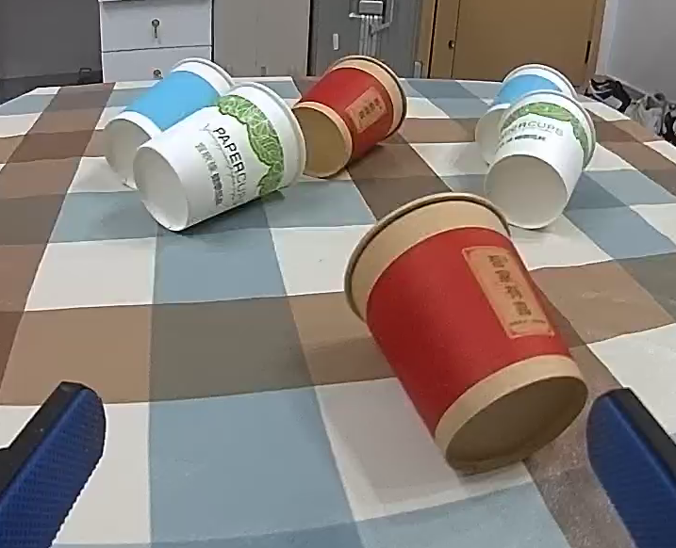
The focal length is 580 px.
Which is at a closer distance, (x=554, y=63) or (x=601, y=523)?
(x=601, y=523)

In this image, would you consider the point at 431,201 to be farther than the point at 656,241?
No

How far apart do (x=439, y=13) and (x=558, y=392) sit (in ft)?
8.285

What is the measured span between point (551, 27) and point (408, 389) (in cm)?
285.3

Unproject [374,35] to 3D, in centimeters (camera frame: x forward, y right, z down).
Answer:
(174.4, 11.7, -76.1)

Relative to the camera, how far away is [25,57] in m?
1.966

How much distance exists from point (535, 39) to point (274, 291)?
273.2 centimetres

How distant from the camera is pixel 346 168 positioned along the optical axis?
44.5 cm

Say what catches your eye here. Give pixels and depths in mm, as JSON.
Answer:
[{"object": "red paper cup", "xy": [469, 328], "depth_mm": 197}]

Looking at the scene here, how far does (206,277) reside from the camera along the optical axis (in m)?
0.315

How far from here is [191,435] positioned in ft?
0.726

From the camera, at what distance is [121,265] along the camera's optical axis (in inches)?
12.62

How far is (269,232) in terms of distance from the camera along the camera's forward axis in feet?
1.172

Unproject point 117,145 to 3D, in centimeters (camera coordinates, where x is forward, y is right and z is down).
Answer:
(38.5, -15.7, -8.9)

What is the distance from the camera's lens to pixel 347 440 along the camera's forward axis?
0.224 meters

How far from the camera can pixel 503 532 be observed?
18.6 centimetres

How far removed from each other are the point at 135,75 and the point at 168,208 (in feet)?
5.157

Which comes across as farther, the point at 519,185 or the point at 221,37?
the point at 221,37
